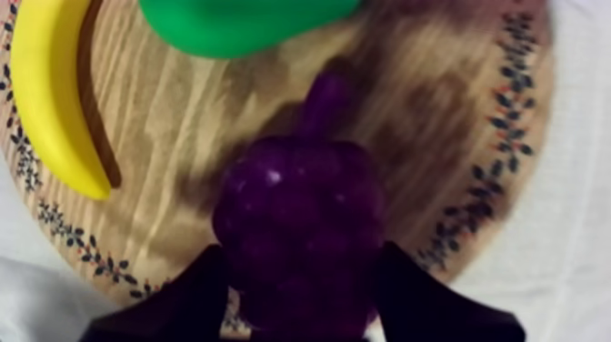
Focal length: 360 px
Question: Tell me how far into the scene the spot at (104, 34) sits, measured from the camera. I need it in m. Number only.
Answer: 0.143

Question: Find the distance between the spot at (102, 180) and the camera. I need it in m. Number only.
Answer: 0.150

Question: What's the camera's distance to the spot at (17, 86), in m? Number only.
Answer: 0.117

